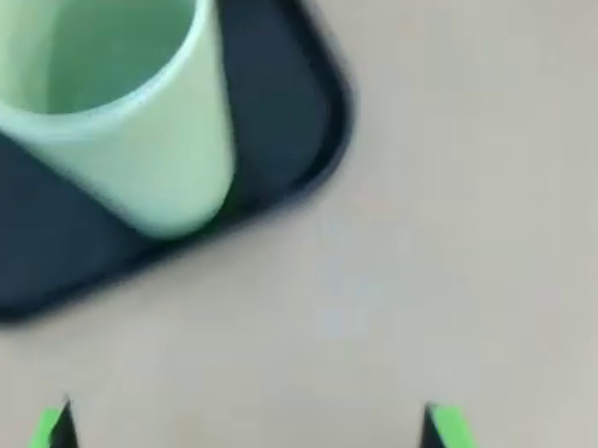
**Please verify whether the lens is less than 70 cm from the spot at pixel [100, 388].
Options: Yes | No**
Yes

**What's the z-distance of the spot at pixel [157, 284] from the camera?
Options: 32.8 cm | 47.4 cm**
32.8 cm

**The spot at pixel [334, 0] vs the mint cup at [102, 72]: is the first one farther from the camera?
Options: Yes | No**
Yes

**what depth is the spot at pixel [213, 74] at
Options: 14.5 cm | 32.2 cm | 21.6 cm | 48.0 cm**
21.6 cm

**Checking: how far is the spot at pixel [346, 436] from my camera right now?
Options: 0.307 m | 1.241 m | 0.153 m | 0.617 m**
0.307 m

